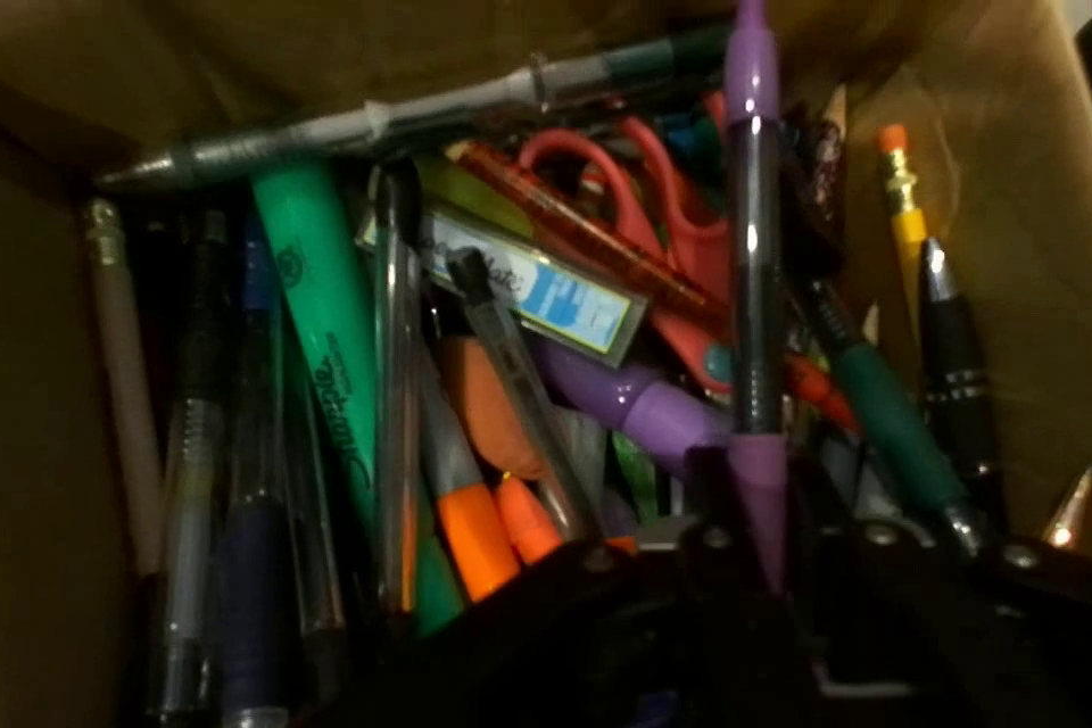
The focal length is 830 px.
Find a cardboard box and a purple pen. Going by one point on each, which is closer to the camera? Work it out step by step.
Cardboard box: pixel (25, 87), depth ≈ 14.6 cm
Purple pen: pixel (642, 407), depth ≈ 18.3 cm
Compare the depths: 14.6 < 18.3
Closer to the camera: cardboard box
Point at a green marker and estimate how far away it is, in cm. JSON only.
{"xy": [323, 280], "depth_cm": 18.3}
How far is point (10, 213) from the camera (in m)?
0.148
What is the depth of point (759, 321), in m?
0.156
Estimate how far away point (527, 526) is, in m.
0.188
